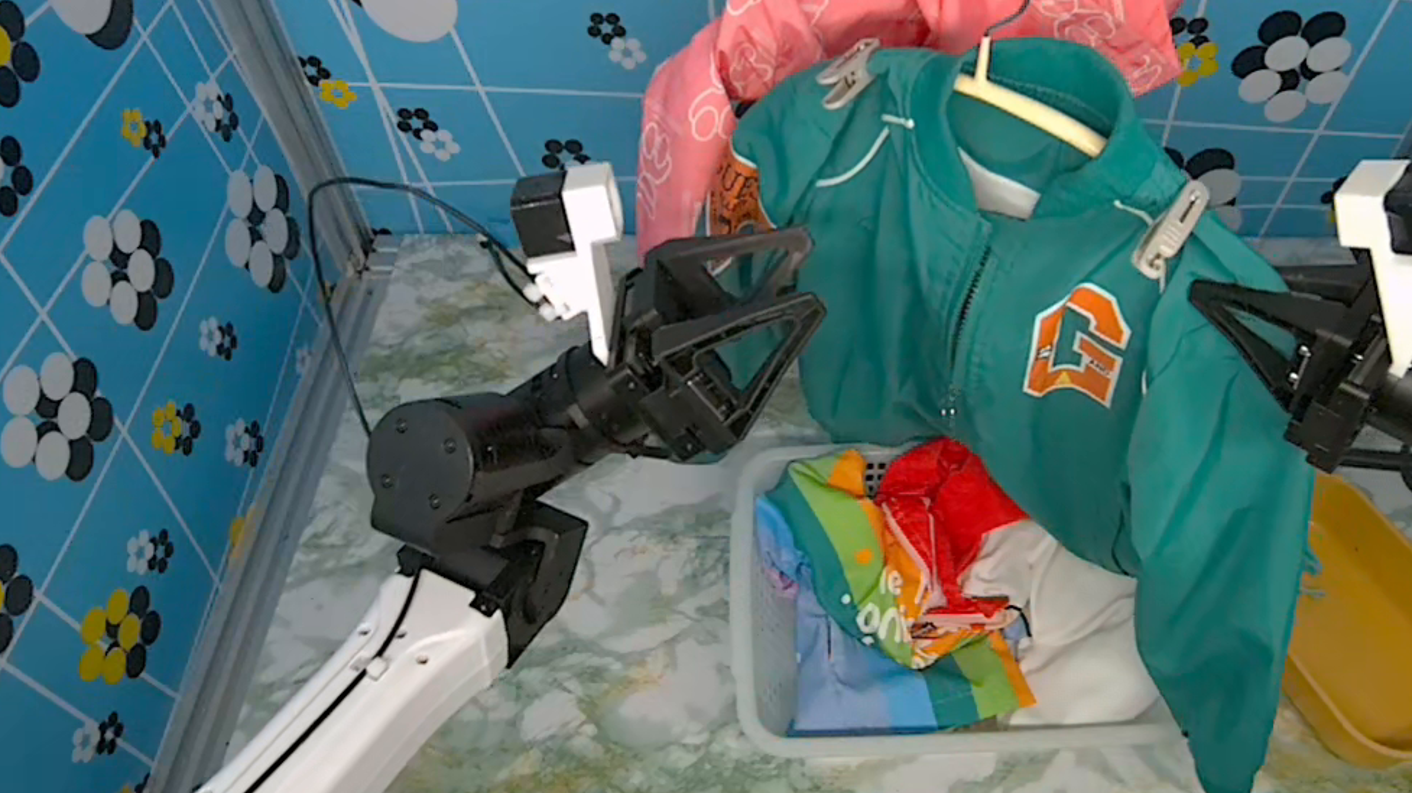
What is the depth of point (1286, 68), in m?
1.094
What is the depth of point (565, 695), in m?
0.899
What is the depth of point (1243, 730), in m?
0.653
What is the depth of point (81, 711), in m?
0.810
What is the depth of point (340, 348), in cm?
117.4
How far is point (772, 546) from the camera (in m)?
0.883
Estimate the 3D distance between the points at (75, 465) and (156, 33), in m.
0.367
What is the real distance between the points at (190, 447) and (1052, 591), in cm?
76.8
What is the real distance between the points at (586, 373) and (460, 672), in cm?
15.7
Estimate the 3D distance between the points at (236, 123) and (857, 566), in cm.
73.1
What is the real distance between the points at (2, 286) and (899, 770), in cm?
74.9
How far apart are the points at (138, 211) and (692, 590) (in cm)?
56.3
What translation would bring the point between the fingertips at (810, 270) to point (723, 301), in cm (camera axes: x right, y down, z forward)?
-4.6, 1.3, 4.9
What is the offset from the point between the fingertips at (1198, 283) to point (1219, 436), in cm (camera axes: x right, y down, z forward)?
2.1, 8.3, 2.6
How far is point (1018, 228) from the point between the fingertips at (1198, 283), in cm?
10.7
